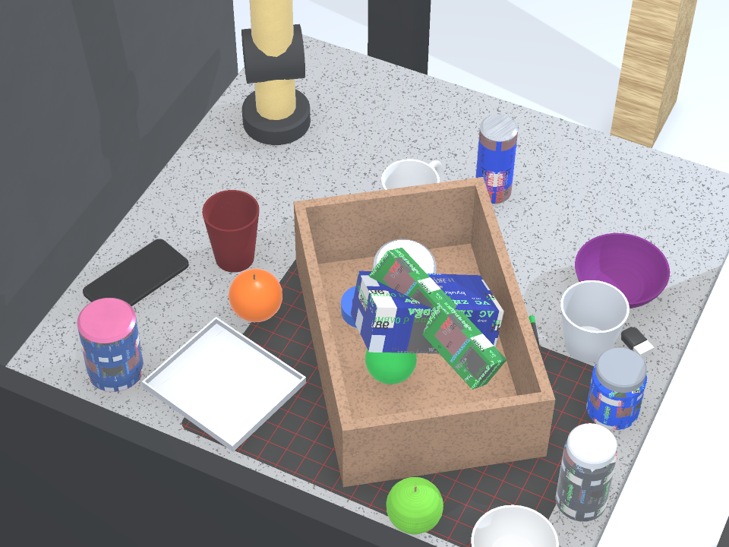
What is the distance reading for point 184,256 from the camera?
2.234 m

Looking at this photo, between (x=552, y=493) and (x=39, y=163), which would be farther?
(x=39, y=163)

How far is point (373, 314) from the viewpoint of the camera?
199.6 cm

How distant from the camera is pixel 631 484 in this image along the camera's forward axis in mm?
3019

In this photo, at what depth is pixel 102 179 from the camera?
237.3cm

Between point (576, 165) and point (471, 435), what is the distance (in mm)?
568

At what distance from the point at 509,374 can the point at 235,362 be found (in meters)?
0.362

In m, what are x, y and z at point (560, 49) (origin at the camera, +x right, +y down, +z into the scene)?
(0.468, -0.535, 3.827)

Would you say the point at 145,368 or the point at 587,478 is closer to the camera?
the point at 587,478

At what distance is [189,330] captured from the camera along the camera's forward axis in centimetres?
214.8

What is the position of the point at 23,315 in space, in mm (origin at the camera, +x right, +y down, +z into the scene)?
(-488, 60, 2289)

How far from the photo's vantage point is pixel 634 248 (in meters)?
2.214

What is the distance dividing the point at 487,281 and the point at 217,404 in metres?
0.403

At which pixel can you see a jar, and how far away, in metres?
(586, 472), 1.870 metres

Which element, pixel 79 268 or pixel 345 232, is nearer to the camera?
pixel 345 232

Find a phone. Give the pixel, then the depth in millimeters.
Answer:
(138,274), 2201 millimeters

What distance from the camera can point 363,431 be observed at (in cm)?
190.2

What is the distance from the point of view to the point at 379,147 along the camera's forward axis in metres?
2.379

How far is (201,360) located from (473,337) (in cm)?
37.3
